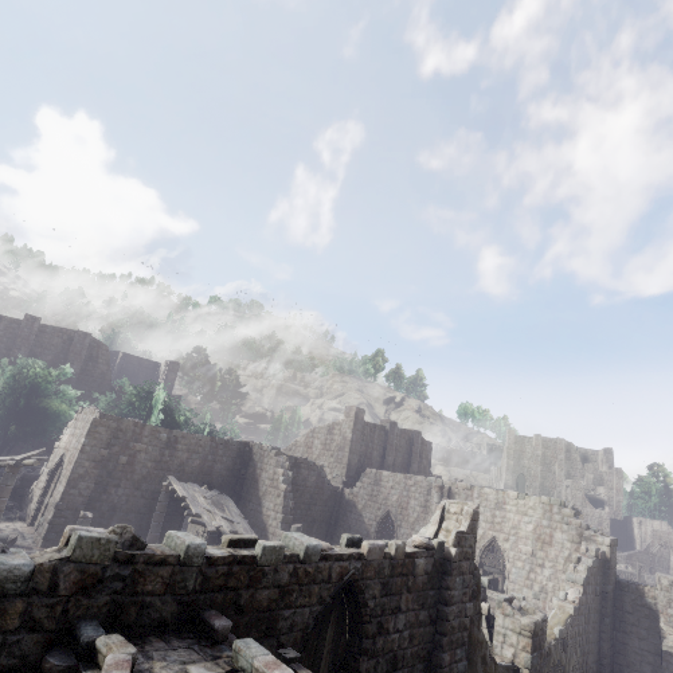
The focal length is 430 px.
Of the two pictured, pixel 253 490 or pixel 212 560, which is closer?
pixel 212 560

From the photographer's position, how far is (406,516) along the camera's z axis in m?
30.3

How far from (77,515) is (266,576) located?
779 inches

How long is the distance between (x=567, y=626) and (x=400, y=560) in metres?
12.8

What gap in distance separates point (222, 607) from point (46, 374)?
34.1 m

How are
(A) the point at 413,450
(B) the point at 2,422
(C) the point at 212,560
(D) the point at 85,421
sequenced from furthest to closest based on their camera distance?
(A) the point at 413,450, (B) the point at 2,422, (D) the point at 85,421, (C) the point at 212,560

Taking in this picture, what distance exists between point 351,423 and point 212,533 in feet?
51.0

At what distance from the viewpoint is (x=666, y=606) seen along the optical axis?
19.7 metres

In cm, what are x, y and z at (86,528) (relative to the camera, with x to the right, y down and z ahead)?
(-367, 287, 646)

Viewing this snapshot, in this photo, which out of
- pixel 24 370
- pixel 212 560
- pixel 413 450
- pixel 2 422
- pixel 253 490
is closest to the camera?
pixel 212 560

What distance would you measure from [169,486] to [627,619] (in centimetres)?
2430

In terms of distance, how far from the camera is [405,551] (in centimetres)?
1036

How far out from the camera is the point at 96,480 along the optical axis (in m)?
23.6

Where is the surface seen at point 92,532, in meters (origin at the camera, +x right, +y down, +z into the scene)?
(-3.40, 2.78, 6.13)

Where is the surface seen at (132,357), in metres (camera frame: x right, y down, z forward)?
(-25.20, 2.98, 54.62)

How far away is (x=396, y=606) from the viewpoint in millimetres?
10200

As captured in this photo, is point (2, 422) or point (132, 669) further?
point (2, 422)

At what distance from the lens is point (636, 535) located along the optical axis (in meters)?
66.9

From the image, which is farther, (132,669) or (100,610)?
(100,610)

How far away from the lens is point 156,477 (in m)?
25.8

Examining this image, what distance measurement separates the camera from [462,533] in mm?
11941

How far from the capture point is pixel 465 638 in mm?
11567

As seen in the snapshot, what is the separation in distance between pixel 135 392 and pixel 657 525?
72.5 m
